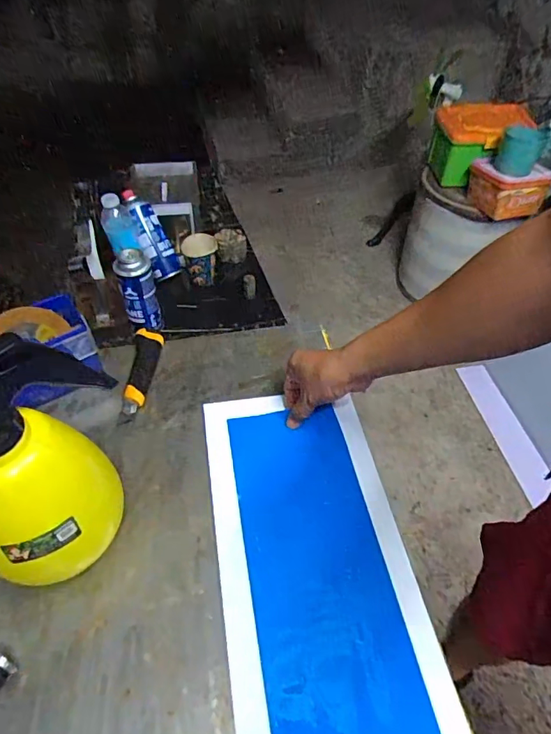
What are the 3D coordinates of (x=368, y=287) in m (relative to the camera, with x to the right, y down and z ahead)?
(0.392, -0.335, 2.001)

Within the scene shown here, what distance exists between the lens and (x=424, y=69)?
2002 mm

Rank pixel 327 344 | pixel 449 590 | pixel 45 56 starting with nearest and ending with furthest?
pixel 327 344, pixel 45 56, pixel 449 590

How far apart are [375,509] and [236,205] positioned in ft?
6.402

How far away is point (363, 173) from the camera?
2308mm

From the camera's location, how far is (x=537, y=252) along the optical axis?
14.71 inches

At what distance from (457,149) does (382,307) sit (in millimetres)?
618

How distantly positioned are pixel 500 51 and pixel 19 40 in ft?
6.557

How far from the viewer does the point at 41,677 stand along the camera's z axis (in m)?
0.451

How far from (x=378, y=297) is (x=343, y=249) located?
31.0 centimetres

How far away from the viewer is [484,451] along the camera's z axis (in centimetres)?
148.0

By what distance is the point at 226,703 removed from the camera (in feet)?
1.467

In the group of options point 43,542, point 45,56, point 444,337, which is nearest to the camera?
point 43,542

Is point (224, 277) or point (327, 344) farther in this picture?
point (224, 277)

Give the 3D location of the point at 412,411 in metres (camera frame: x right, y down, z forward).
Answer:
(0.449, 0.147, 1.575)

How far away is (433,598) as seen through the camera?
1.202 metres

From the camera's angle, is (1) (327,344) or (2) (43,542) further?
(1) (327,344)

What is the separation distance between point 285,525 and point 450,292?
0.327 m

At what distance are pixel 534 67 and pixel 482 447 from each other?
71.59 inches

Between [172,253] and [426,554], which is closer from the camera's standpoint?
[172,253]

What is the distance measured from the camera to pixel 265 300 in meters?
1.034

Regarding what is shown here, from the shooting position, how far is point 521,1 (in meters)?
1.920

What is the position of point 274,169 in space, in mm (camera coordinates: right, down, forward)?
(-6, -957, 2284)
